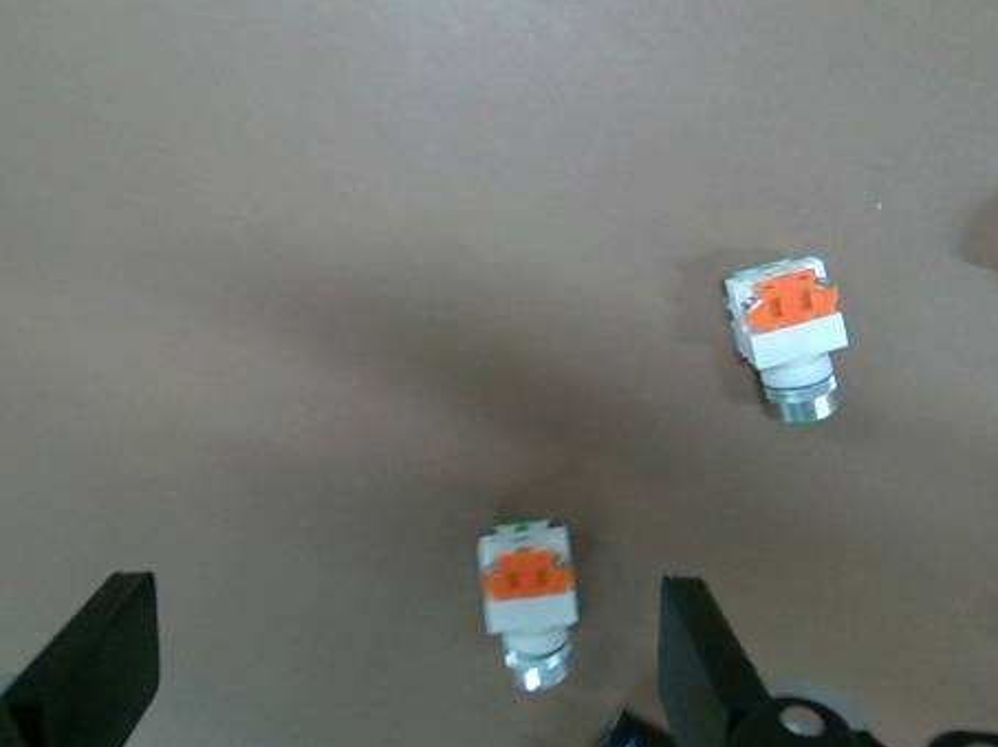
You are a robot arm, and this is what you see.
find the forward offset of the silver-white button @ <529, 596> from the fingertips along the gripper's axis
Report lengths in millimetres. A rough figure will do.
178
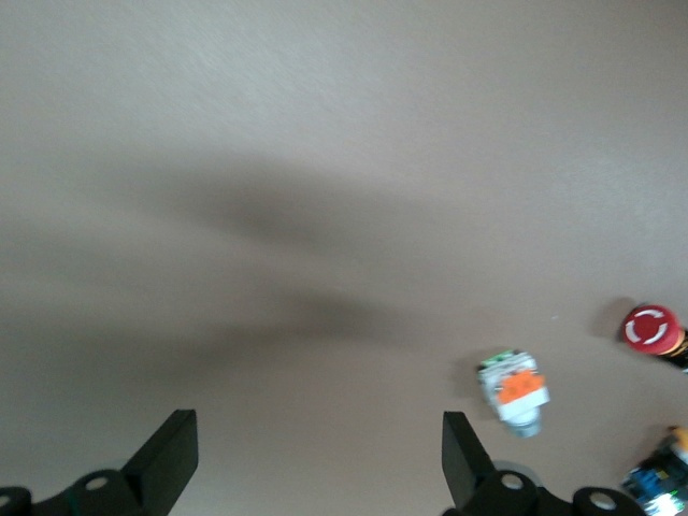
find the forward offset of the red cap @ <648, 329> from the fingertips along the gripper's axis
Report lengths in millimetres. A rough figure will do.
147
